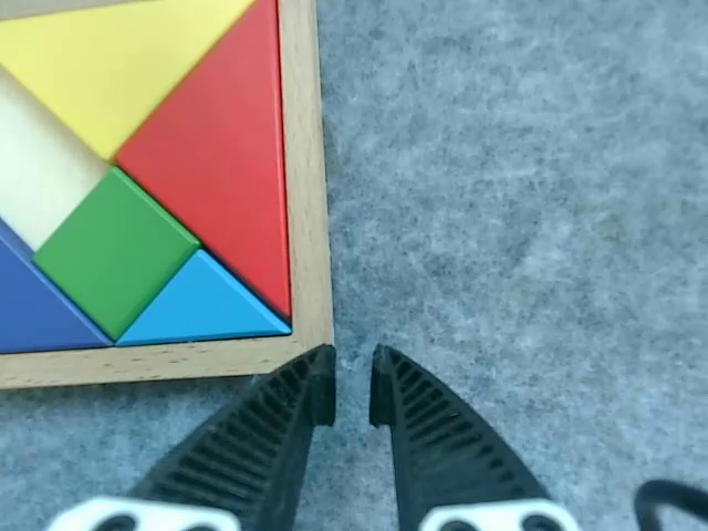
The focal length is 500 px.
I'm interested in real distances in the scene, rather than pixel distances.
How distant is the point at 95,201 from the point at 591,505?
157mm

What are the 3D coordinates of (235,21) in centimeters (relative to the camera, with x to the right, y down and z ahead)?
(-3.9, -7.2, 14.7)

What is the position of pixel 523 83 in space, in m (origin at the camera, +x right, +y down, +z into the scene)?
(0.045, -0.053, 0.145)

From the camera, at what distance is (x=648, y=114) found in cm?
13.9

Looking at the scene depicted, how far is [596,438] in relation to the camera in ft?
0.43

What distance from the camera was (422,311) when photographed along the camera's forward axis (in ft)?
0.46

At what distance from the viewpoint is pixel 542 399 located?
0.439ft

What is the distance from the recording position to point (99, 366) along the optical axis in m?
0.14

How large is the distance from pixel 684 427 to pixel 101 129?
180 millimetres

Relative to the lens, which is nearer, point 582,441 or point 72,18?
point 582,441

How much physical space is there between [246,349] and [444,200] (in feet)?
0.23

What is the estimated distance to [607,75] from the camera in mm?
142

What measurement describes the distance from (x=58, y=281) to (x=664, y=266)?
0.17 meters

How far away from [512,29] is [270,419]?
0.420ft

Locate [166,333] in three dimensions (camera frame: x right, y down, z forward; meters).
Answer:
(-0.055, 0.018, 0.137)

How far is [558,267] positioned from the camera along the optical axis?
0.14m

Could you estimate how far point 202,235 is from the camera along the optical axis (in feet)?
0.45

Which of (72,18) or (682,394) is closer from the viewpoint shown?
(682,394)

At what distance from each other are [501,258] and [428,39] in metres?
0.07

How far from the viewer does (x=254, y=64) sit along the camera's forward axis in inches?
5.71
